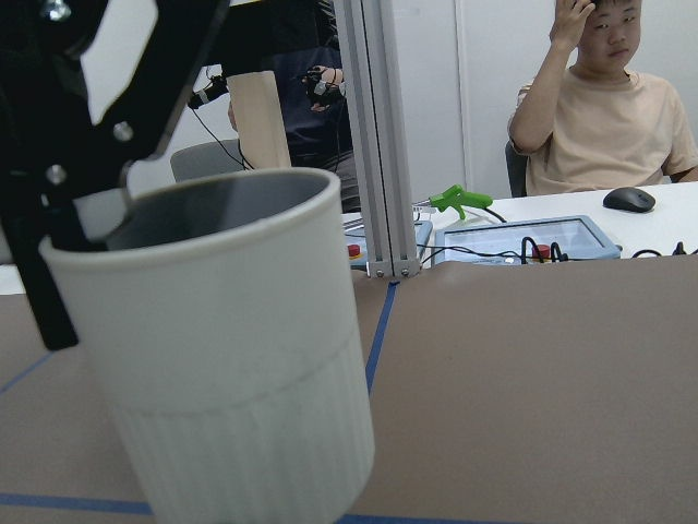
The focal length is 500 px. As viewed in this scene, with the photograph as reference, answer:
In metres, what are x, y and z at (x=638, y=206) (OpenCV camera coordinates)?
(0.604, -0.112, 1.056)

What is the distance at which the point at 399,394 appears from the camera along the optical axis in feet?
1.41

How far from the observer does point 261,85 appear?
122.2 cm

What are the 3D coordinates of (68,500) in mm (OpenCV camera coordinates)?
(-206, 175, 366)

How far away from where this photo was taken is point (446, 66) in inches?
91.63

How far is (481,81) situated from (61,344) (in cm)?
245.7

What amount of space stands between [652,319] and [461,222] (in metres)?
0.68

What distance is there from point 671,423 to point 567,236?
62.2 cm

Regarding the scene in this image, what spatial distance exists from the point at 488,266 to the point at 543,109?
929 millimetres

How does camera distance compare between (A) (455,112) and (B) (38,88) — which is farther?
(A) (455,112)

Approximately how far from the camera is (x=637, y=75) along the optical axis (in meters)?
1.47

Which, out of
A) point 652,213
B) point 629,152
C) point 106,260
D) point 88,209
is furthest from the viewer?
point 629,152

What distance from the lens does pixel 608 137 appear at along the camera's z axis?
1.42 meters

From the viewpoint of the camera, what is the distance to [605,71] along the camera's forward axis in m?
1.43

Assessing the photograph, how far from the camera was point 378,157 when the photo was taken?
59.9 cm

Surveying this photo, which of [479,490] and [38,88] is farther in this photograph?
[479,490]

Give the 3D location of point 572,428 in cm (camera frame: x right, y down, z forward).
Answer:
(16.0, 12.1, 36.3)

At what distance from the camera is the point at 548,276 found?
602mm

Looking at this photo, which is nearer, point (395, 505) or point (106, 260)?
point (106, 260)

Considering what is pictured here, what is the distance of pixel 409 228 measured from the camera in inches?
24.77

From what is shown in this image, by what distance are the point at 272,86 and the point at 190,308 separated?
1231 millimetres

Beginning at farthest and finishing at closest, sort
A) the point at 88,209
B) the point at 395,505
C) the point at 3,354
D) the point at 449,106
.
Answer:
1. the point at 449,106
2. the point at 3,354
3. the point at 395,505
4. the point at 88,209

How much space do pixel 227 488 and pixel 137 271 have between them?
6.9cm
